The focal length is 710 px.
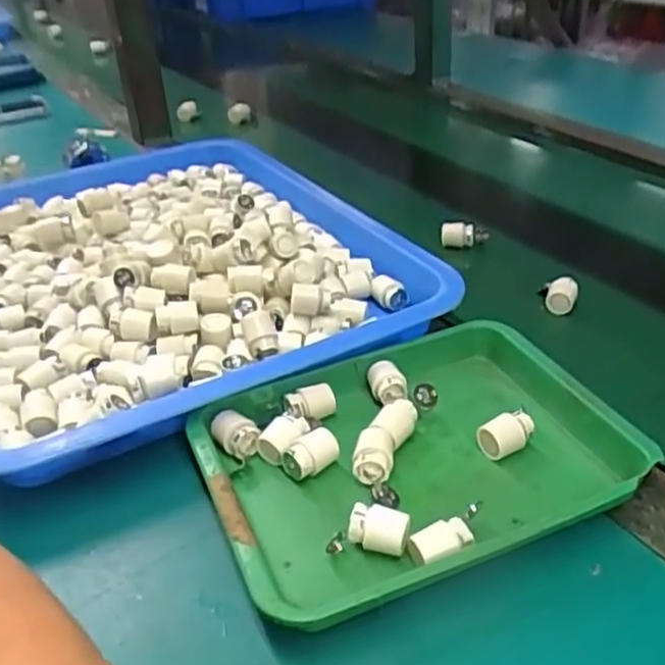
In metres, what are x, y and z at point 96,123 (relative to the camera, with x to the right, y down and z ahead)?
(-0.333, -0.295, 1.023)

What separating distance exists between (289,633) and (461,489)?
118mm

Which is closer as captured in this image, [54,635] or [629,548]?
[54,635]

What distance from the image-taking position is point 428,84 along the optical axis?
1105 millimetres

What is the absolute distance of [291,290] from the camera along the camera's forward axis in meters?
0.500

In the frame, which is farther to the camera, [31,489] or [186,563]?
[31,489]

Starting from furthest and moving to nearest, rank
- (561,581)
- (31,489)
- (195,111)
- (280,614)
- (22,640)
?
(195,111)
(31,489)
(561,581)
(280,614)
(22,640)

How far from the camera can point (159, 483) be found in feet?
1.301

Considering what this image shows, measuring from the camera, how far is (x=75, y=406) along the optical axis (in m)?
0.432

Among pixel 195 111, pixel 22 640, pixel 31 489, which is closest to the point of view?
pixel 22 640

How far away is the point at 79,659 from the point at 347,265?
1.224 ft

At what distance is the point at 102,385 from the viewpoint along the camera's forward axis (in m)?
0.442

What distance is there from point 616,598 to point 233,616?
0.570ft

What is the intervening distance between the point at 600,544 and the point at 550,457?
6.0cm

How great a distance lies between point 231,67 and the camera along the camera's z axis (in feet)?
5.820

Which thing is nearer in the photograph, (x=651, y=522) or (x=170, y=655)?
(x=170, y=655)

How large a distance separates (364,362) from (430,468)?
0.292 ft

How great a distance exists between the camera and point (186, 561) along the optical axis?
1.138ft

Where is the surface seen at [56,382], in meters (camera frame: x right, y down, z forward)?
(-0.168, 0.031, 0.439)

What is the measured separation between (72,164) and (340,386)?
0.484m

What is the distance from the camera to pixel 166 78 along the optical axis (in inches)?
52.82

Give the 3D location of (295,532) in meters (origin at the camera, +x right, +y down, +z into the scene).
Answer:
(-0.018, 0.100, 0.354)

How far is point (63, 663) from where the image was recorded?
22.9 cm
